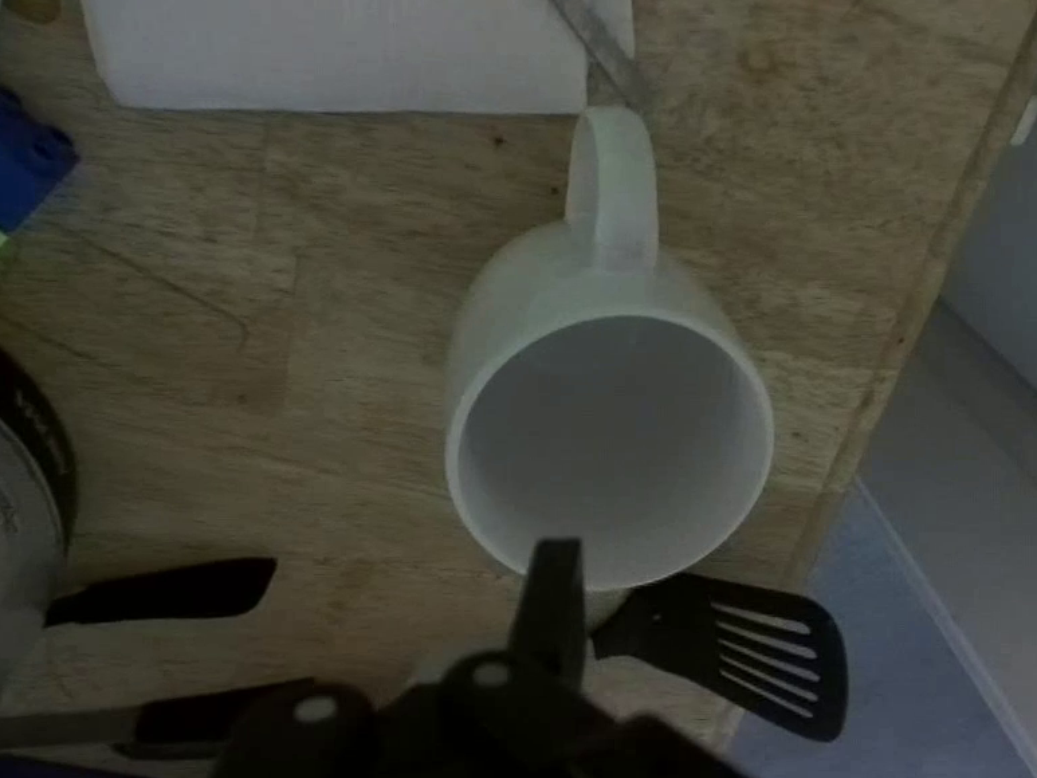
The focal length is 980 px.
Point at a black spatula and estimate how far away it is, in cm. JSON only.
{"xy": [739, 637], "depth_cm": 42.9}
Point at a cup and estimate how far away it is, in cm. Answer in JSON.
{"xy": [613, 435], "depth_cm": 33.0}
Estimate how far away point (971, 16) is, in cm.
33.4
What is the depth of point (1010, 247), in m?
0.677
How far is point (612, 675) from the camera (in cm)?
47.3
